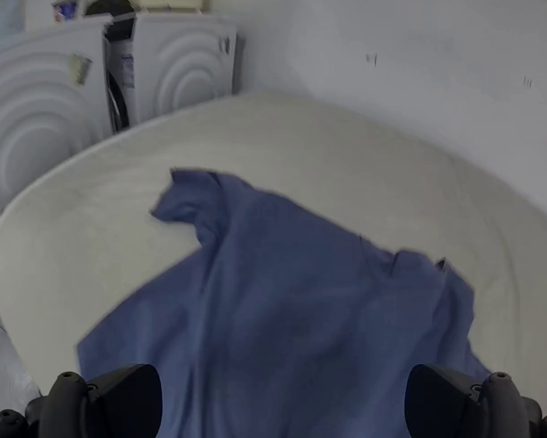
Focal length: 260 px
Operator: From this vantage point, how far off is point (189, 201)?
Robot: 36.1 cm
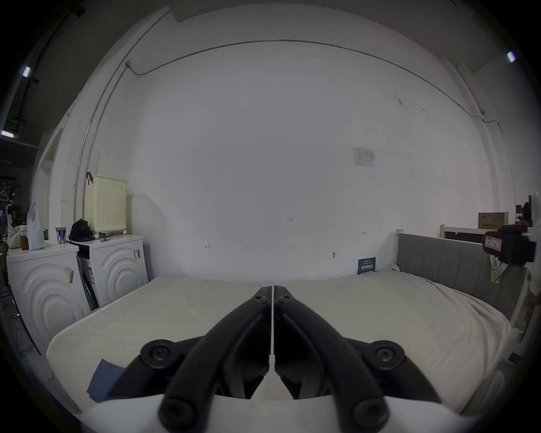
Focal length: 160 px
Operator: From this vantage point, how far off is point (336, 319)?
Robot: 59.7 cm
